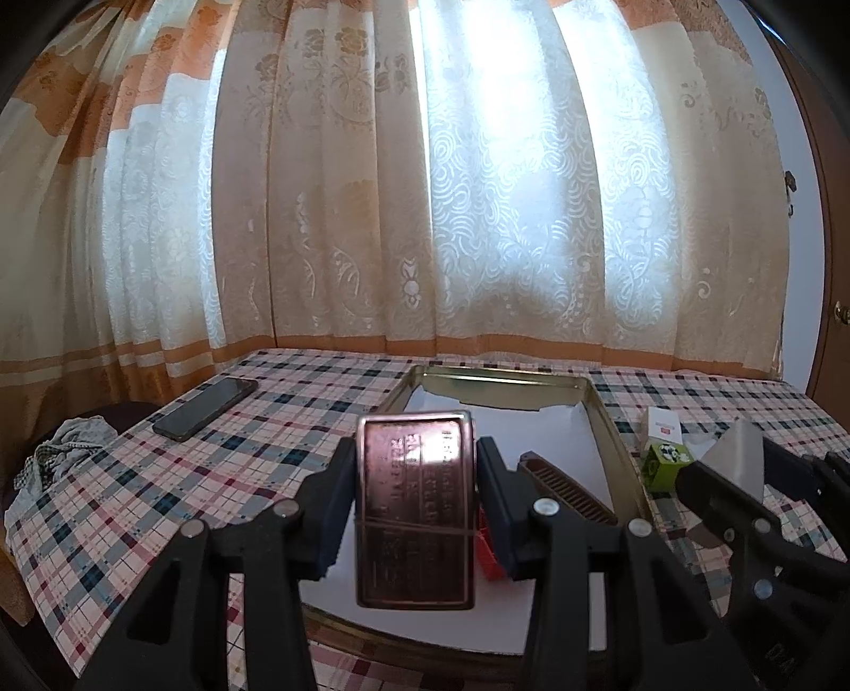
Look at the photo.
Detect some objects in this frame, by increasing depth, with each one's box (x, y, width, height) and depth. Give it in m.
- white paper sheet: [300, 388, 311, 266], 0.130 m
- green box: [642, 442, 52, 51], 0.202 m
- brown comb: [518, 451, 100, 75], 0.216 m
- white box: [640, 407, 43, 46], 0.262 m
- black smartphone: [152, 377, 106, 65], 0.314 m
- metal tray: [375, 365, 277, 160], 0.353 m

